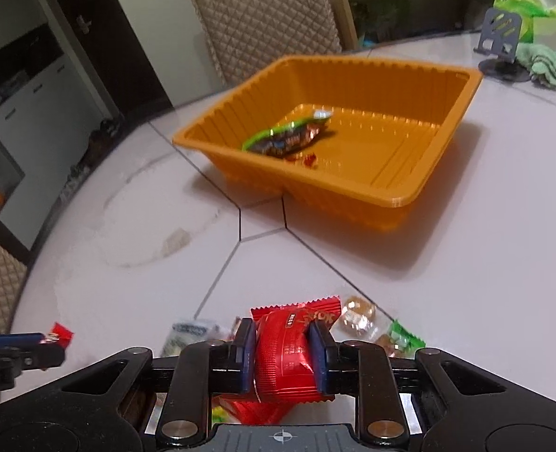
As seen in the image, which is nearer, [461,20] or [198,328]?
[198,328]

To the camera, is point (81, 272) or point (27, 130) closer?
point (81, 272)

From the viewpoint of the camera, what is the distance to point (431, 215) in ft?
0.91

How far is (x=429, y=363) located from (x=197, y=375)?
0.06 m

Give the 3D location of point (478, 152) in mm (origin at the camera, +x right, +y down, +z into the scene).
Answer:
(202, -77, 308)

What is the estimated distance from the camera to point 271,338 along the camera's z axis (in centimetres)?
12.0

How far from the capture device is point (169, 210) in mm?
396

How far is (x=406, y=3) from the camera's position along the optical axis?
1.13 metres

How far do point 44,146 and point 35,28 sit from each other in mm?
1102

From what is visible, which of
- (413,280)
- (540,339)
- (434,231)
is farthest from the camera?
(434,231)

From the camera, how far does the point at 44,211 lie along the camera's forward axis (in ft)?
6.55

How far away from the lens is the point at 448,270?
0.24 m

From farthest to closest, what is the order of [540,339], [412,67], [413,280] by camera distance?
1. [412,67]
2. [413,280]
3. [540,339]

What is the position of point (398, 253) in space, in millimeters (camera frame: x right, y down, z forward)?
(93, 21, 261)

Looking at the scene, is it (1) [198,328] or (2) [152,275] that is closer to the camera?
(1) [198,328]

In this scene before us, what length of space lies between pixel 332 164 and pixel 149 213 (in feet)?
0.73

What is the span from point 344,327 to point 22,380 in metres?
0.35

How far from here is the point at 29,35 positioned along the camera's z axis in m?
1.99

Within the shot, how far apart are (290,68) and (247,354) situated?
16.82 inches

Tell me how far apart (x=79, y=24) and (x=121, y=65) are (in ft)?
1.94

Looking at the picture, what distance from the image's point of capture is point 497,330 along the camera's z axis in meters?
0.19

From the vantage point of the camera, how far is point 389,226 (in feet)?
0.91

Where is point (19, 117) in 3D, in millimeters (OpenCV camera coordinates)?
(-1762, -764, 1830)
